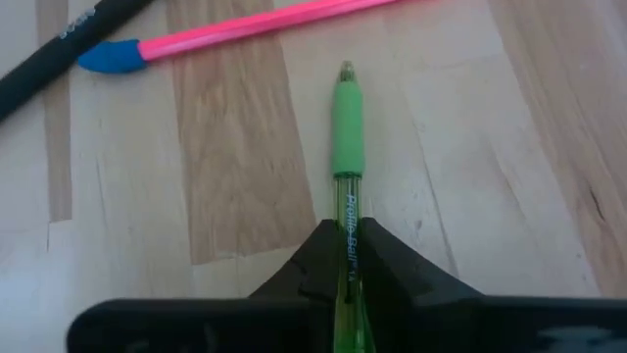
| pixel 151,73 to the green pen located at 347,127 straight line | 2.6 inches. |
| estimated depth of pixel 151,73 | 4.1 inches. |
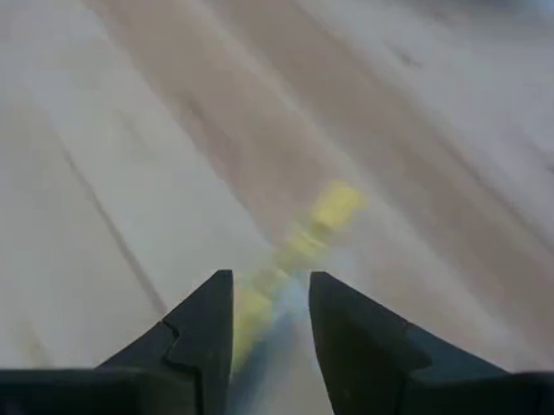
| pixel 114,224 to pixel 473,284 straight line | 5.1 inches. |
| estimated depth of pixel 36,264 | 5.6 inches. |
